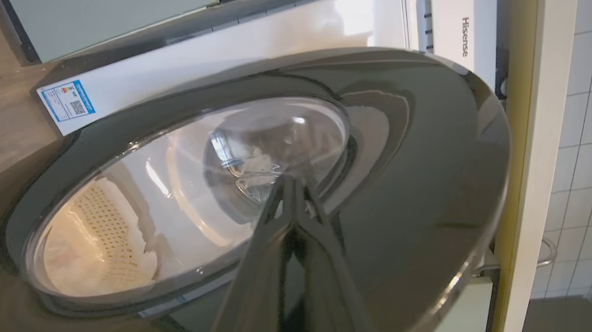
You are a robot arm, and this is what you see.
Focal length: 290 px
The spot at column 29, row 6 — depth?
Roughly 0.445 m.

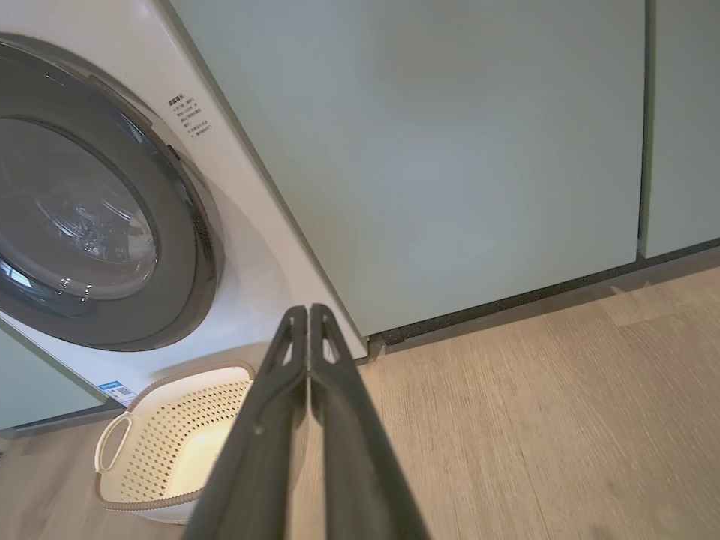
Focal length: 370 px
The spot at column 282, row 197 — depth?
Roughly 0.466 m.

